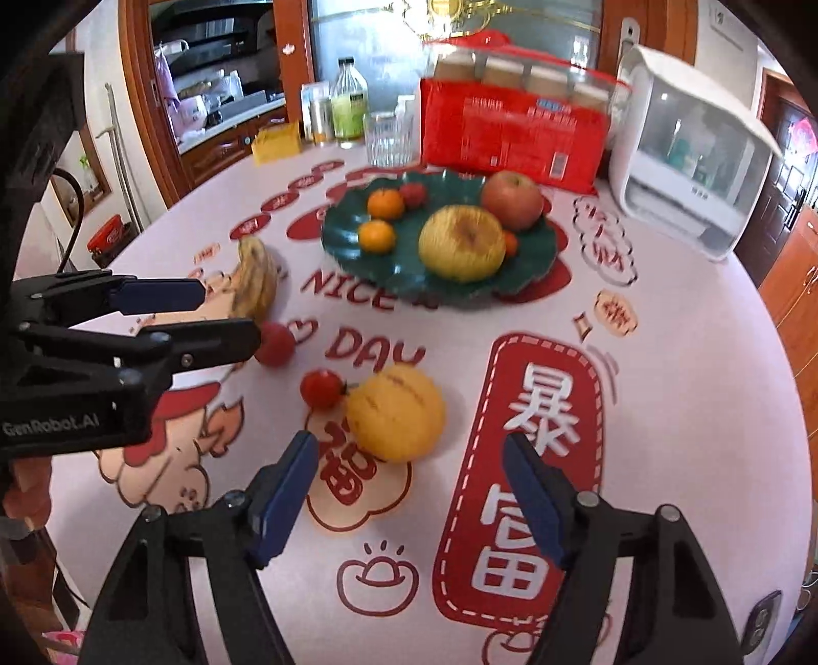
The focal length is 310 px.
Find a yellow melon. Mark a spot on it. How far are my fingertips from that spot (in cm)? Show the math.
Where the fingertips would meet: pixel (412, 438), depth ≈ 12.9 cm
Yellow melon: pixel (395, 413), depth ≈ 14.8 cm
Forward = object depth − fingertip depth = 14.8 − 12.9 = 1.9 cm
Right of the fingertips ≈ -0.8 cm
Down from the fingertips ≈ -0.7 cm
Distance = √(forward² + right² + down²) = √(1.9² + (-0.8)² + (-0.7)²) = 2.2 cm
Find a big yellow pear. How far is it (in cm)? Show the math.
Pixel: (463, 243)
Edge pixels: (420, 232), (506, 254)
Apparent span = √((506 − 420)² + (254 − 232)²) = 89 px
Real span ≈ 7.1 cm
Distance = focal length × real span ÷ apparent span = 310 × 7.1 ÷ 89 = 24.7 cm
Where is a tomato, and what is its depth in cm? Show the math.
Pixel: (321, 389)
Edge pixels: (309, 372), (335, 406)
Apparent span = √((335 − 309)² + (406 − 372)²) = 43 px
Real span ≈ 2.8 cm
Distance = focal length × real span ÷ apparent span = 310 × 2.8 ÷ 43 = 20.2 cm
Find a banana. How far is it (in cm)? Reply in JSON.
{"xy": [254, 279], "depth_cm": 23.6}
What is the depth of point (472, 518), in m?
0.161
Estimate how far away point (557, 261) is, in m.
0.296
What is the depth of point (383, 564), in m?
0.146
